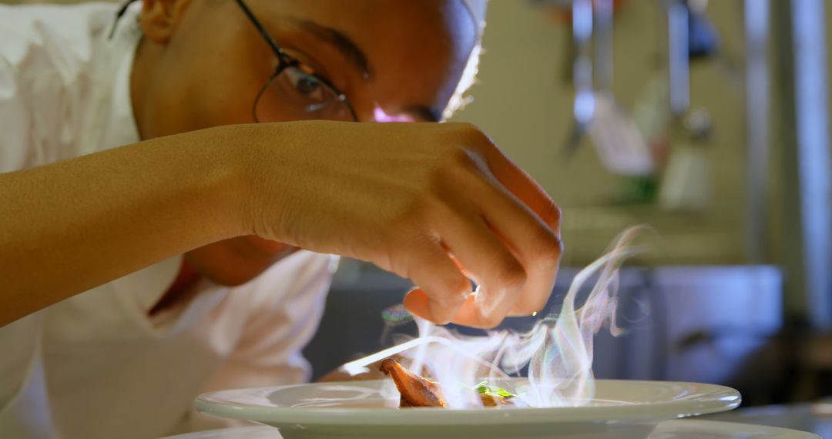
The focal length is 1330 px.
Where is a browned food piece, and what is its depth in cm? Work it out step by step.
Position in the image: (413, 387)
Endpoints: (381, 363), (444, 406)
Apparent size = √((444 − 381)² + (406 − 363)²) = 76 px
Actual size ≈ 4.2 cm
Depth = focal length × actual size ÷ apparent size = 1330 × 4.2 ÷ 76 = 73.5 cm
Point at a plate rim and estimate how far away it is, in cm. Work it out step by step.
Position in the image: (478, 417)
Endpoints: (199, 408), (739, 400)
Apparent size = √((739 − 199)² + (408 − 400)²) = 540 px
Actual size ≈ 26.2 cm
Depth = focal length × actual size ÷ apparent size = 1330 × 26.2 ÷ 540 = 64.5 cm
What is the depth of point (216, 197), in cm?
76.4
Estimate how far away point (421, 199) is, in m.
0.73
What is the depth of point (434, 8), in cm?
101.6
